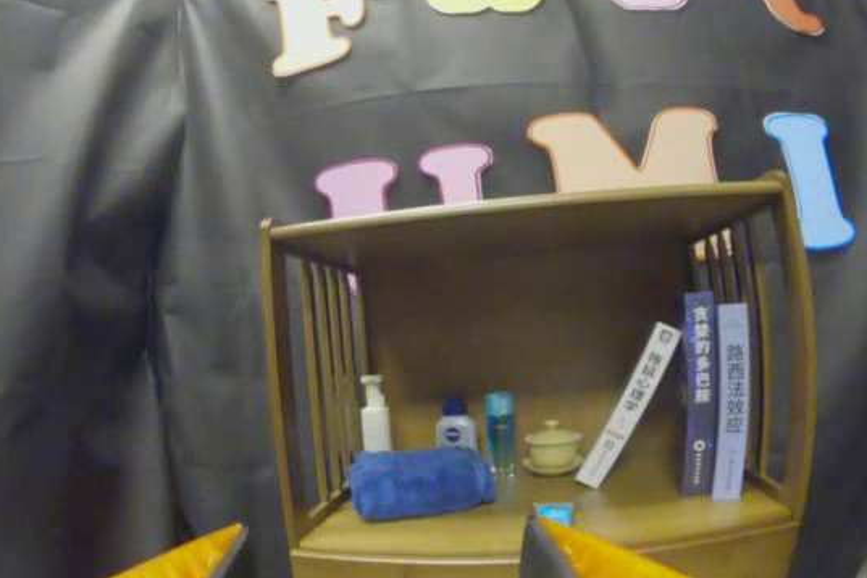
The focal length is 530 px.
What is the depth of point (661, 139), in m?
0.823
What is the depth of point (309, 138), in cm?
96.3
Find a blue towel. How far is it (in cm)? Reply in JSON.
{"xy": [410, 483], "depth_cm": 60.8}
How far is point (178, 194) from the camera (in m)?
0.918
